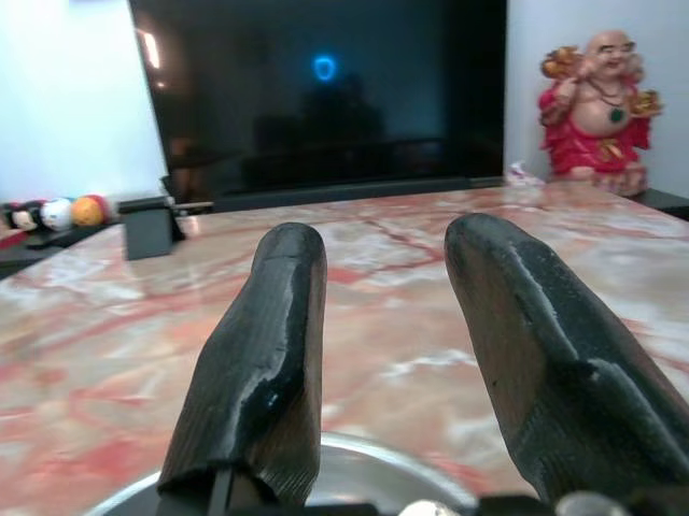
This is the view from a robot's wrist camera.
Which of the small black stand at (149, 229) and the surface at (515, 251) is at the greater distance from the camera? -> The small black stand at (149, 229)
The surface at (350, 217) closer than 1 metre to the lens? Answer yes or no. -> Yes
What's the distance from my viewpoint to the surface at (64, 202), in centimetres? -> Approx. 153.8 centimetres
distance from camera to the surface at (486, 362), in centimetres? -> Approx. 8.9 centimetres
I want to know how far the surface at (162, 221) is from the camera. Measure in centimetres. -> Approx. 61.9 centimetres
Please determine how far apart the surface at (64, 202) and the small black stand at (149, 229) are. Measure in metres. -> Approx. 1.176 metres
